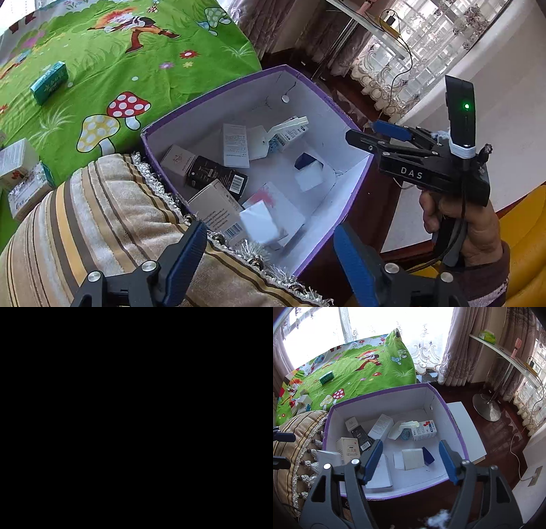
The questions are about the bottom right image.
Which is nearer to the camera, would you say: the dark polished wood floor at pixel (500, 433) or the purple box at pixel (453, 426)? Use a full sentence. Between the dark polished wood floor at pixel (500, 433) and the purple box at pixel (453, 426), the one that comes first in depth is the purple box.
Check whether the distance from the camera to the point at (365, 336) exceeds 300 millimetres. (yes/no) Yes
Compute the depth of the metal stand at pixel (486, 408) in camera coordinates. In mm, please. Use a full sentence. Looking through the camera, the metal stand at pixel (486, 408) is about 989 millimetres away.
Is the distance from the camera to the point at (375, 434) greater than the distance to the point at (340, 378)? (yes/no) No
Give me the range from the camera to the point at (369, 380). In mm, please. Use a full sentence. In camera coordinates, the point at (369, 380) has a depth of 315 millimetres.
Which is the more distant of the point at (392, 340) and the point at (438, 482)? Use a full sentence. Between the point at (392, 340) and the point at (438, 482), the greater distance from the camera belongs to the point at (392, 340).
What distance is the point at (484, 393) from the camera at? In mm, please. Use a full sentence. From the look of it, the point at (484, 393) is 1183 millimetres from the camera.
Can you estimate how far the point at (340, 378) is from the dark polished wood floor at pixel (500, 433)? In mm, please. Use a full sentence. The distance from the dark polished wood floor at pixel (500, 433) to the point at (340, 378) is 1417 millimetres.
